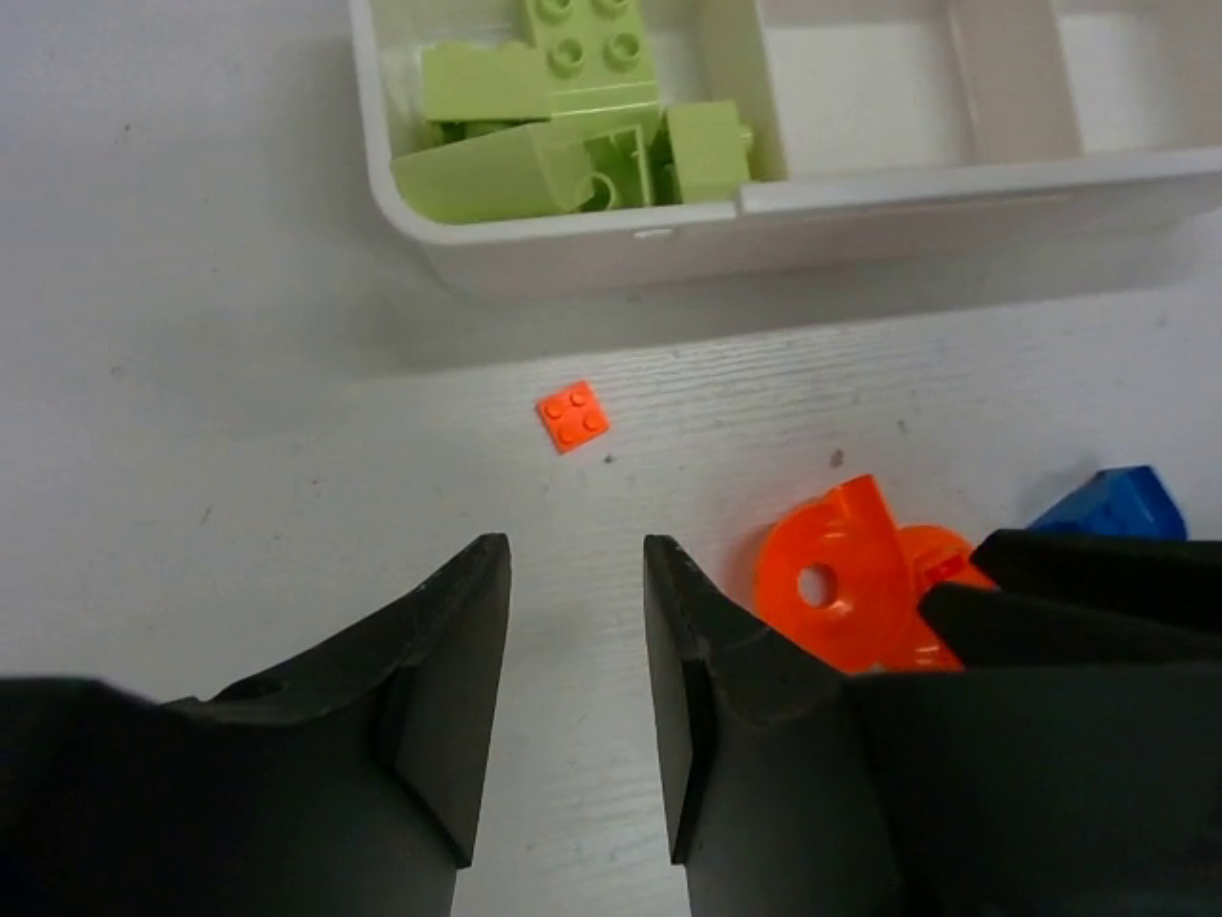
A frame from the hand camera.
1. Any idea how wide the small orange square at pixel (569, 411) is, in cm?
Probably around 1.6 centimeters.
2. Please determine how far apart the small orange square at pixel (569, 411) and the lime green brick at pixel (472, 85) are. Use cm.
Best guess: 8.8 centimeters.
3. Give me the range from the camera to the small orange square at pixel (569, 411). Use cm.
That's 21.4 centimeters.
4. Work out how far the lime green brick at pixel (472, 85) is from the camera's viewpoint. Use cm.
Looks like 18.7 centimeters.
